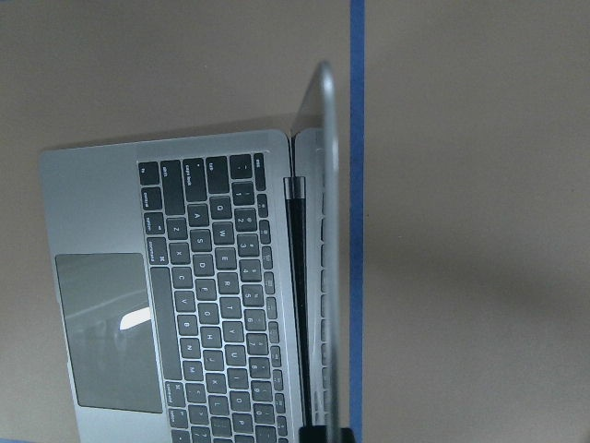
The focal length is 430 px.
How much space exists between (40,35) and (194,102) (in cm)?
13.8

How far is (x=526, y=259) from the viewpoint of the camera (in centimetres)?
29.3

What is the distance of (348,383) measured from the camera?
33.0 cm

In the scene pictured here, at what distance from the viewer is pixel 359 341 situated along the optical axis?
1.059 ft

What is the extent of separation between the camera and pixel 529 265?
0.293 metres

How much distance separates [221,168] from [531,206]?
0.710ft

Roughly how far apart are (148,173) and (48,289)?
0.464 feet

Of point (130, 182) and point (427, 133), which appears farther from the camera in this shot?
point (130, 182)

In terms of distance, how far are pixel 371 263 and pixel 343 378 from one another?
94mm

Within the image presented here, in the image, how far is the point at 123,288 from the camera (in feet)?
1.133

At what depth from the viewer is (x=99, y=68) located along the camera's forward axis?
0.328 m

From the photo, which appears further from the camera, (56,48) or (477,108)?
(56,48)

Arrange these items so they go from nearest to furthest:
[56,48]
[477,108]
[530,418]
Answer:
[477,108]
[530,418]
[56,48]

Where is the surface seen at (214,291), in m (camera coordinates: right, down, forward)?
(-0.062, 0.052, 0.330)

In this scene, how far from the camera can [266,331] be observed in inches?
13.02

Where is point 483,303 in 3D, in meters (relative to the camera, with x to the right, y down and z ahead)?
(0.133, 0.056, 0.302)

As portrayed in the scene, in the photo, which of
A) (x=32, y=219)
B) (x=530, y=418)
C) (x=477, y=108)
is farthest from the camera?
(x=32, y=219)

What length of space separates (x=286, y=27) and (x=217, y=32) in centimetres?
5.1

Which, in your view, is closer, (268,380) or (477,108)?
(477,108)

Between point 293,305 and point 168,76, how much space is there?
0.196 metres

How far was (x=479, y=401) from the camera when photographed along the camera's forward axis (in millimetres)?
313

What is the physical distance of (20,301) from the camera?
0.373 metres

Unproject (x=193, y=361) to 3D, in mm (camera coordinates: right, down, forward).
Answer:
(-82, 111, 343)
